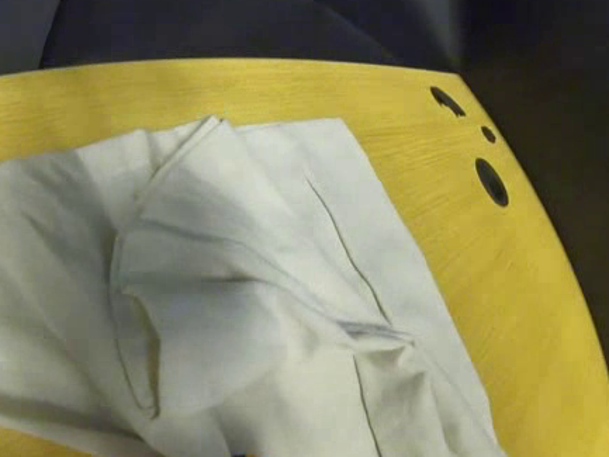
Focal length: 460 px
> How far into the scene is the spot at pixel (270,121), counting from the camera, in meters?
0.229 m
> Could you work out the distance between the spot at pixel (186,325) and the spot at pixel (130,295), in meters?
0.020 m
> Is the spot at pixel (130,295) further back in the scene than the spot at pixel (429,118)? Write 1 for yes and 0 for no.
0
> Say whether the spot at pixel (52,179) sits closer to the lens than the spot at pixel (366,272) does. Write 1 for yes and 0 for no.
1
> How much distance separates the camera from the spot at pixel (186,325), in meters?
0.128 m
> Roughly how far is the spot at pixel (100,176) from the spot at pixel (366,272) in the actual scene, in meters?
0.128 m
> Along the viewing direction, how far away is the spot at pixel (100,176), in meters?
0.139 m
